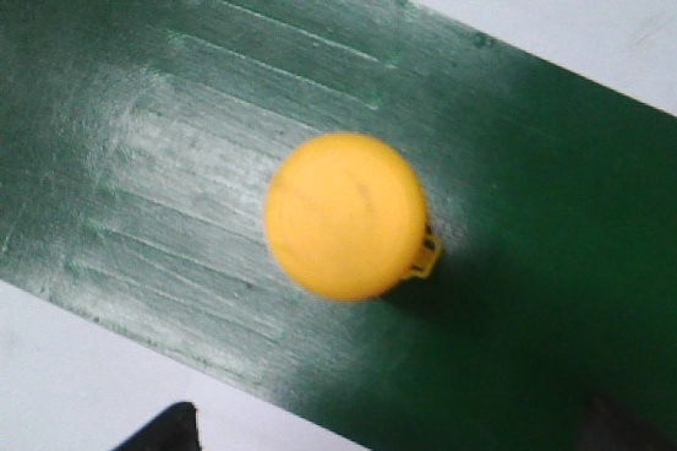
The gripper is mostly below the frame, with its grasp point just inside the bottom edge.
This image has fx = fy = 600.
(1) gripper axis vs the yellow button seen at column 349, row 233: inside 2cm? Answer yes or no.
Solution: no
(2) If I'm looking through this camera, how far away is the yellow button seen at column 349, row 233 in cm? Tell me briefly.
Solution: The depth is 10.4cm.
